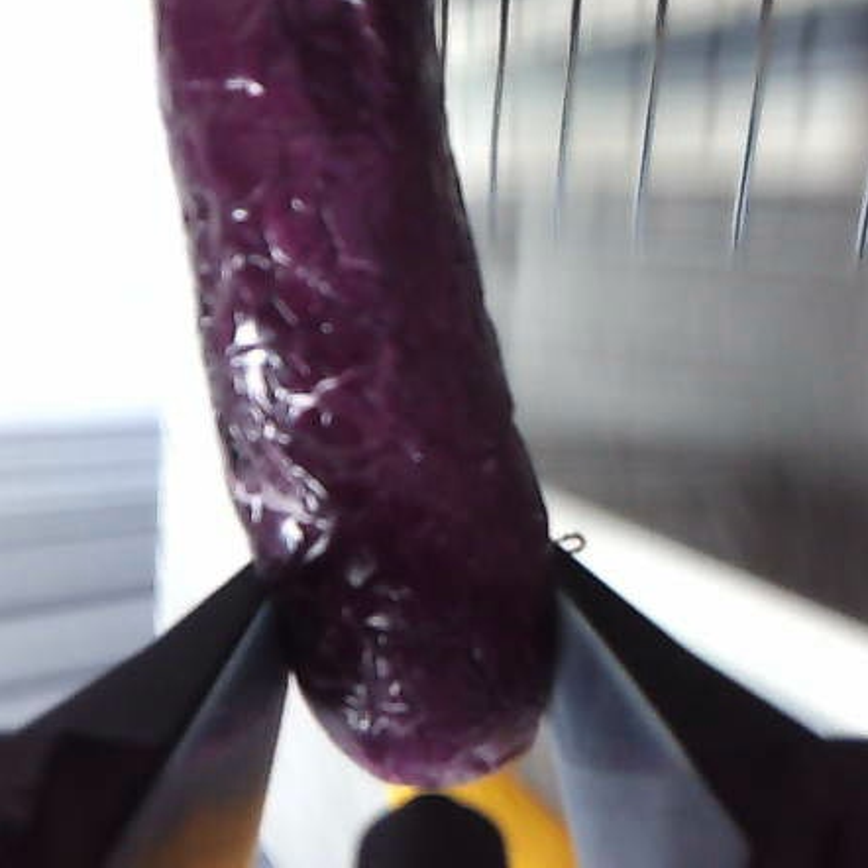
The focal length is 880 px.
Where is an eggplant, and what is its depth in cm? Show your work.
Position in the image: (348, 319)
Endpoints: (209, 373), (488, 314)
Size in the image = √((488 - 209)² + (373 - 314)²) = 285 px
True size ≈ 3.3 cm
Depth = focal length × true size / size in the image = 880 × 3.3 / 285 = 10.2 cm
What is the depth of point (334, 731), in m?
0.109
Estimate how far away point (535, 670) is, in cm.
10.8
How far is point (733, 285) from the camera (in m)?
0.240
